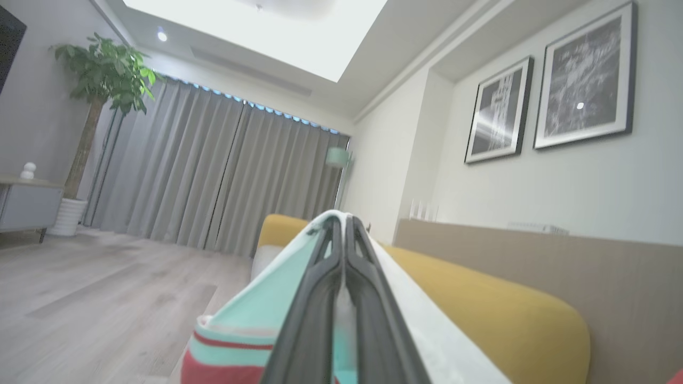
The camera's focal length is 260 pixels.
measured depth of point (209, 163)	334.8 centimetres
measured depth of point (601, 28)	112.9 centimetres
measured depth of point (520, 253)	103.4 centimetres
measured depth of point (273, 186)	358.9 centimetres
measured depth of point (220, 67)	331.9 centimetres
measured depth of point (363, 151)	323.2 centimetres
